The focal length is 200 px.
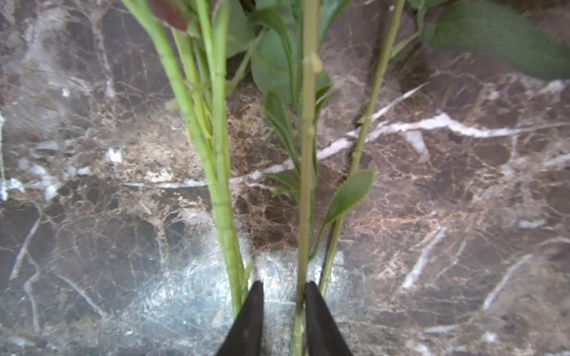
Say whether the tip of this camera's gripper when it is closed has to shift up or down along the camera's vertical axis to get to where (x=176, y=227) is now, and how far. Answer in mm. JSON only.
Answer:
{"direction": "up", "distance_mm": 24}

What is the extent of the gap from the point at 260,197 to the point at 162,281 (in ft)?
0.26

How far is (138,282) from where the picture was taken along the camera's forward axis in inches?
4.79

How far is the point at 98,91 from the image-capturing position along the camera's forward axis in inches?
4.21

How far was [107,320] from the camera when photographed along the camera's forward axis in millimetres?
125

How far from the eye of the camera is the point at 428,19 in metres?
0.10

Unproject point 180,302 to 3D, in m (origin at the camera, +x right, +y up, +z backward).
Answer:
(-0.064, -0.072, -0.124)

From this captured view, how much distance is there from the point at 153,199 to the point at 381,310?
15.2cm

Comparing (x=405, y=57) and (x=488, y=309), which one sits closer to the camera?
(x=405, y=57)

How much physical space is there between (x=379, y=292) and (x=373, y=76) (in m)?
0.12

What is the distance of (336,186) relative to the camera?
0.11m

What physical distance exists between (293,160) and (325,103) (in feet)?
0.11

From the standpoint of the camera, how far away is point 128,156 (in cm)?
11.2

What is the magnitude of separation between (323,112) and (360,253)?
80 millimetres

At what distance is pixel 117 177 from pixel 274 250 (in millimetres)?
98

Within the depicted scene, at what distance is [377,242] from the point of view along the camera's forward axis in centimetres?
11.9

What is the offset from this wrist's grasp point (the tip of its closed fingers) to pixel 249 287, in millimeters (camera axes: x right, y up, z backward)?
(-21, -11, -26)

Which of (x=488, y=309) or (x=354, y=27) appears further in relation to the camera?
(x=488, y=309)

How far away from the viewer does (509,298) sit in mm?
125

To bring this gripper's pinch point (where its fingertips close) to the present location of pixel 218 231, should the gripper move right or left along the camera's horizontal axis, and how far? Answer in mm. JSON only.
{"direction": "left", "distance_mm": 39}

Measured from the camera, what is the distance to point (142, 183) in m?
0.11

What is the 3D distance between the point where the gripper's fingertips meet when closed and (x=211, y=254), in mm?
51

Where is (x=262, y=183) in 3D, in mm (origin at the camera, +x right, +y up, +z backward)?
(-12, -3, -114)

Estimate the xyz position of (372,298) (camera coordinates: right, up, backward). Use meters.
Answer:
(0.056, -0.069, -0.124)
